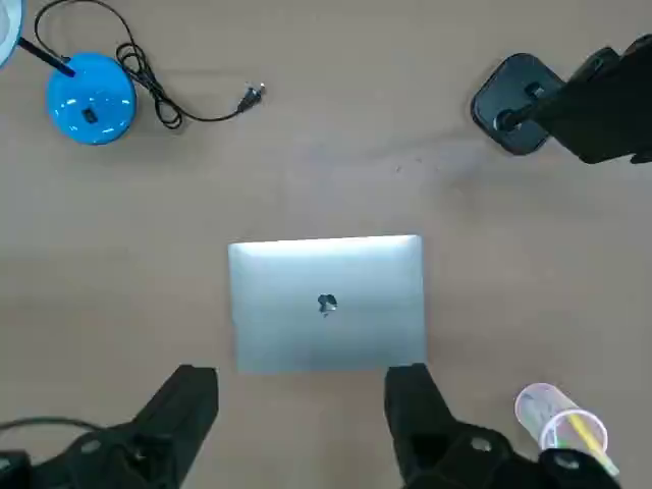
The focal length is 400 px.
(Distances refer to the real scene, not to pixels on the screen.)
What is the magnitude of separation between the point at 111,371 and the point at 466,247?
619 mm

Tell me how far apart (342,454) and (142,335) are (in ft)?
1.275

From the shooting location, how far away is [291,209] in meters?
0.625

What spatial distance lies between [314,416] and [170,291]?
0.313 m

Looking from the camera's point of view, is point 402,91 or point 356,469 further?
point 356,469

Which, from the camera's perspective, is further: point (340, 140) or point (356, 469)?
point (356, 469)

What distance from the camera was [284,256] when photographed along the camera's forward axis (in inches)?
24.53

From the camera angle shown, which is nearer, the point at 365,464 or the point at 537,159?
the point at 537,159

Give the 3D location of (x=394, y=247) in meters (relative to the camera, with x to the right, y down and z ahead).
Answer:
(0.102, -0.003, 0.613)

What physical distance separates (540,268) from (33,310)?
0.834 metres

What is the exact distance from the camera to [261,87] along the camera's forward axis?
61.0 cm

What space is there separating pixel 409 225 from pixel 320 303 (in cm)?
18.6

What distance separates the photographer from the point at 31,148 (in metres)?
0.632

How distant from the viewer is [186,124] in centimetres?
62.0

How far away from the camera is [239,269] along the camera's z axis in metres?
0.629

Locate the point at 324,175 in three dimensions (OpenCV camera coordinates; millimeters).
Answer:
(-7, -114, 619)

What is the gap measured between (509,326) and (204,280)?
498 mm

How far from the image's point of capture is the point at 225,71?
0.611 metres

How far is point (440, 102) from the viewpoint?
603 millimetres

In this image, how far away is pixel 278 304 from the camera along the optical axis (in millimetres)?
628

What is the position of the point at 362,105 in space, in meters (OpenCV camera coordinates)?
(0.051, -0.222, 0.608)
